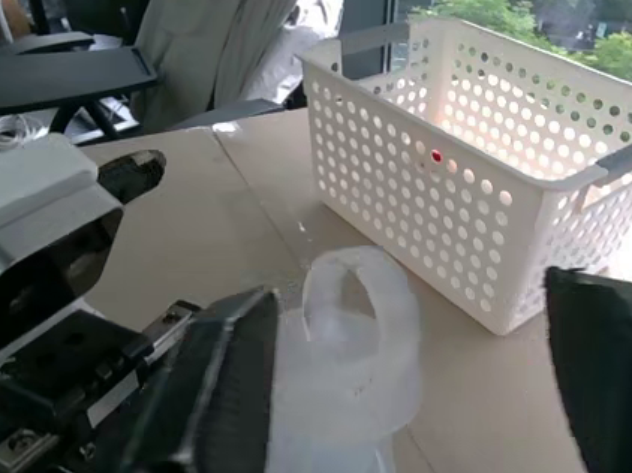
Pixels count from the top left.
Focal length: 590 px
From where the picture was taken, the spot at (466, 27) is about 52 centimeters away.
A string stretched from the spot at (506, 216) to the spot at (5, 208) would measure 27 centimeters.
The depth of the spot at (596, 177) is 32 centimeters.
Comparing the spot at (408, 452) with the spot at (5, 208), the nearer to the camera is the spot at (5, 208).
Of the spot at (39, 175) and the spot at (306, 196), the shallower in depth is the spot at (39, 175).
